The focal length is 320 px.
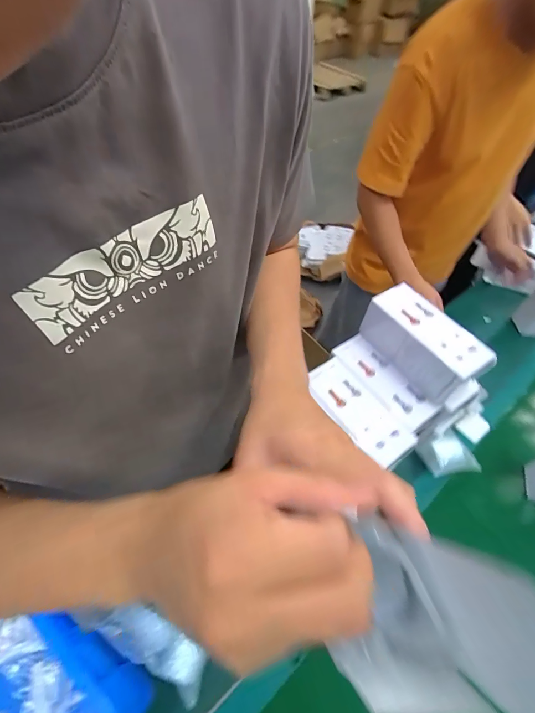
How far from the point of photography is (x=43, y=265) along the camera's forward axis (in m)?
0.17

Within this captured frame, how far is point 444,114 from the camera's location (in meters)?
0.61

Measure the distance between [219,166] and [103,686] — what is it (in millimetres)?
694

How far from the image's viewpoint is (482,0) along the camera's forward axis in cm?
51.0

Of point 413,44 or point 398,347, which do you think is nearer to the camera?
point 398,347

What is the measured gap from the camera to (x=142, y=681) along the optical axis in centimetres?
48.6

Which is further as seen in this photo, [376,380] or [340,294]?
[340,294]

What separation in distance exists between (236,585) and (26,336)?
0.540 ft

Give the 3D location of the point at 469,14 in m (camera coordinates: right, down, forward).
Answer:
(0.333, -0.565, 0.530)

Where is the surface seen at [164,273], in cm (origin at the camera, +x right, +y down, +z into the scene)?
(-7.4, -6.0, 23.1)

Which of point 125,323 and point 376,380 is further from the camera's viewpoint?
point 376,380

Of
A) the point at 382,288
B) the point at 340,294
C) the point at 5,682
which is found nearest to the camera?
the point at 5,682

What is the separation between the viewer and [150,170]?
19.5 centimetres

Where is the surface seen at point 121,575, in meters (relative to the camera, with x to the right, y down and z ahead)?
(-0.076, 0.113, 0.166)

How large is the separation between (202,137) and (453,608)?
0.29m

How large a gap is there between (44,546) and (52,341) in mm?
122

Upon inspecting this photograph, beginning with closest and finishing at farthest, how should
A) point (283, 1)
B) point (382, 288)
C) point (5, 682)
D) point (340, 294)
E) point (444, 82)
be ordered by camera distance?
1. point (283, 1)
2. point (5, 682)
3. point (444, 82)
4. point (382, 288)
5. point (340, 294)

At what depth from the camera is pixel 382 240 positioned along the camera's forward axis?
74.7 cm

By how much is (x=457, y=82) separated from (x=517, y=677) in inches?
31.33

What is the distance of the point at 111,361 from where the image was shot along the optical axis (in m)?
0.23

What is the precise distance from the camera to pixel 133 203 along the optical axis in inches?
7.75

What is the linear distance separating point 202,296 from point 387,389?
1.049 ft

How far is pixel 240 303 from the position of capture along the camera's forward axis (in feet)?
1.01
